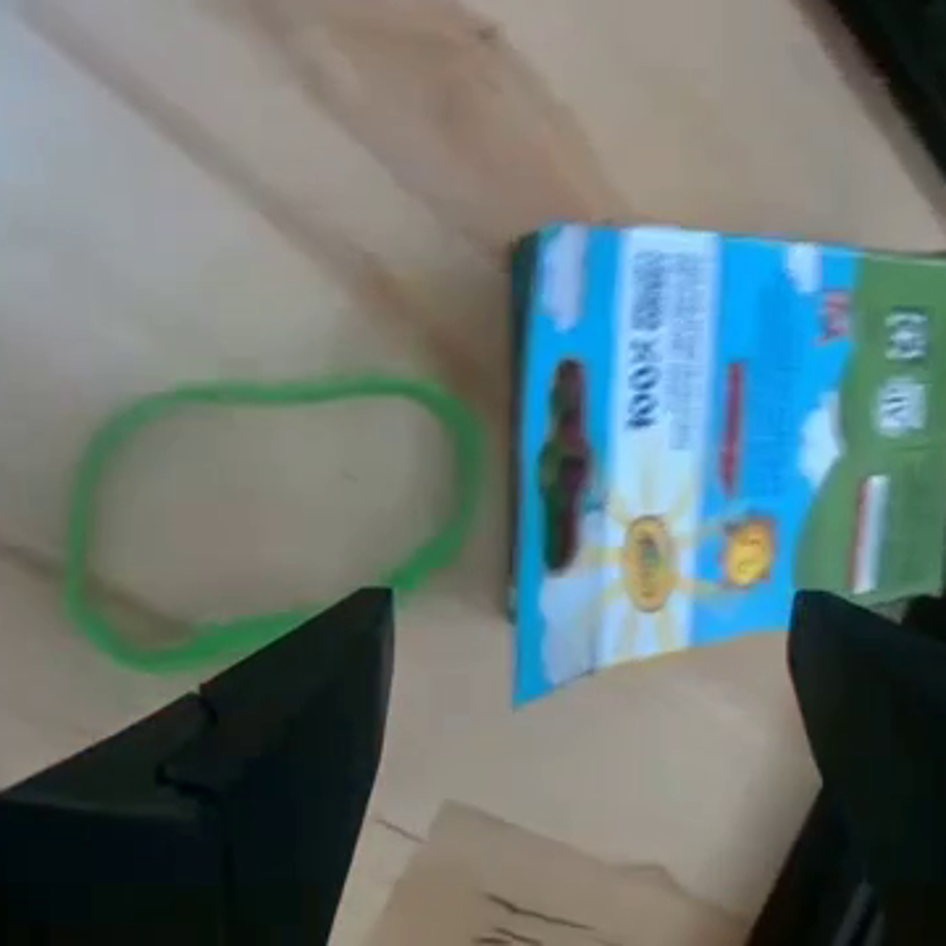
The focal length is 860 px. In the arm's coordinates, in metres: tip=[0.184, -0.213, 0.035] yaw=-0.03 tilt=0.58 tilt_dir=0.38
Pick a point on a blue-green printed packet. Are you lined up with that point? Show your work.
Blue-green printed packet: at (739, 450)
Going straight down, the gripper lands at: (425, 549)
Offset right in the picture ~ 0.055 m
Offset up in the picture ~ 0.017 m
Picture right, in the arm's axes = (cos(yaw), sin(yaw)) = (cos(-0.03), sin(-0.03)) = (1.000, -0.030)
Picture up, in the arm's axes = (-sin(yaw), cos(yaw)) = (0.030, 1.000)
Move = offset right * picture right + offset up * picture up = 0.055 * (1.000, -0.030) + 0.017 * (0.030, 1.000) = (0.056, 0.015) m
New position = tip + move = (0.184, -0.213) + (0.056, 0.015) = (0.240, -0.198) m
Distance to move = sqrt(0.056**2 + 0.015**2) = 0.058 m
Lined up (within 0.02 m)? 0.058 >= 0.02, so no
